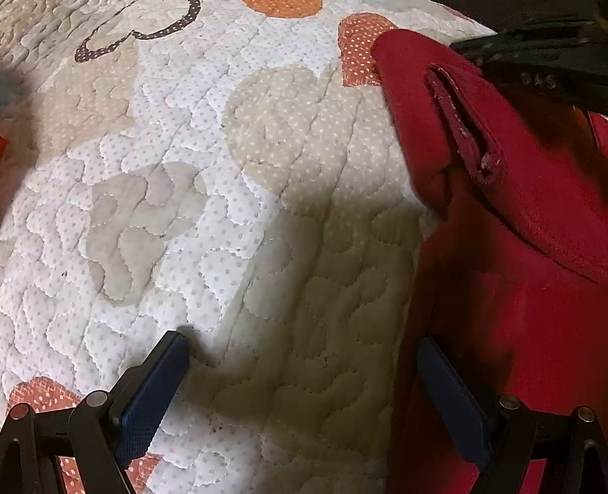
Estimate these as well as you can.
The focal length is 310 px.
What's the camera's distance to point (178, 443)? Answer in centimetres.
9.8 centimetres
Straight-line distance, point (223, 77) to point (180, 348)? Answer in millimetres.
152 millimetres
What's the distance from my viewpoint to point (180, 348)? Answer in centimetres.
10.3 centimetres
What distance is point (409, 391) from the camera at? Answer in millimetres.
113 millimetres
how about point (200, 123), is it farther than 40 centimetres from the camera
no
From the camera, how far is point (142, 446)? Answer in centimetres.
6.5 centimetres
